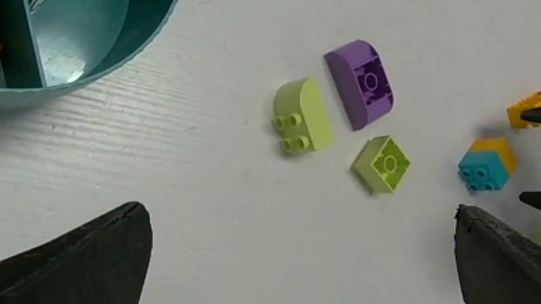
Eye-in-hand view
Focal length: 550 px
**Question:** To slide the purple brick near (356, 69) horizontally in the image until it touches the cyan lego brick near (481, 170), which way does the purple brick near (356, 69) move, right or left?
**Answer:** Right.

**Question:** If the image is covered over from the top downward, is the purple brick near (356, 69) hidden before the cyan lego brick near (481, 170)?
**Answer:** Yes.

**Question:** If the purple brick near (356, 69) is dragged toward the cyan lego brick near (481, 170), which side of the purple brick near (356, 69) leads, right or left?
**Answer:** Right.

